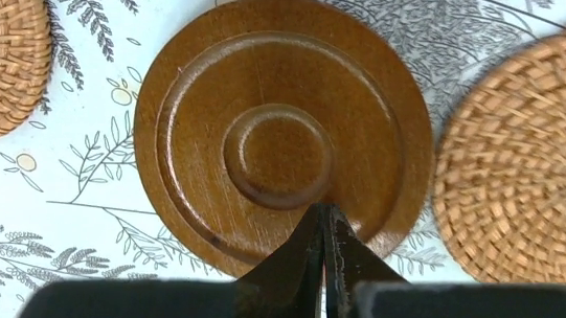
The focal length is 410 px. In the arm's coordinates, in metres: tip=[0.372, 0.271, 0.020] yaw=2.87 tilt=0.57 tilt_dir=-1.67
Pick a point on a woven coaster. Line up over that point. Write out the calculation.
Woven coaster: pixel (547, 177)
Spot straight below the gripper: (328, 202)
Gap right in the image ~ 0.078 m
Gap up in the image ~ 0.013 m
Image right, in the arm's axes = (cos(yaw), sin(yaw)) = (cos(2.87), sin(2.87)) = (-0.963, 0.268)
Image up, in the arm's axes = (-sin(yaw), cos(yaw)) = (-0.268, -0.963)
Move = gap right * image right + gap up * image up = 0.078 * (-0.963, 0.268) + 0.013 * (-0.268, -0.963) = (-0.079, 0.008) m
Goal = tip + move = (0.372, 0.271) + (-0.079, 0.008) = (0.293, 0.279) m
Length of the move = sqrt((-0.079)**2 + 0.008**2) = 0.079 m
Lined up before moving (within 0.02 m)? 0.079 >= 0.02, so no
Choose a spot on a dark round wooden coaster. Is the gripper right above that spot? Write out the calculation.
Dark round wooden coaster: pixel (277, 109)
Spot straight below the gripper: (328, 202)
Gap right in the image ~ -0.017 m
Gap up in the image ~ 0.037 m
Image right, in the arm's axes = (cos(yaw), sin(yaw)) = (cos(2.87), sin(2.87)) = (-0.963, 0.268)
Image up, in the arm's axes = (-sin(yaw), cos(yaw)) = (-0.268, -0.963)
Move = gap right * image right + gap up * image up = -0.017 * (-0.963, 0.268) + 0.037 * (-0.268, -0.963) = (0.006, -0.040) m
Goal = tip + move = (0.372, 0.271) + (0.006, -0.040) = (0.378, 0.231) m
Length of the move = sqrt(0.006**2 + (-0.040)**2) = 0.040 m
Lined up (within 0.02 m)? 0.040 >= 0.02, so no
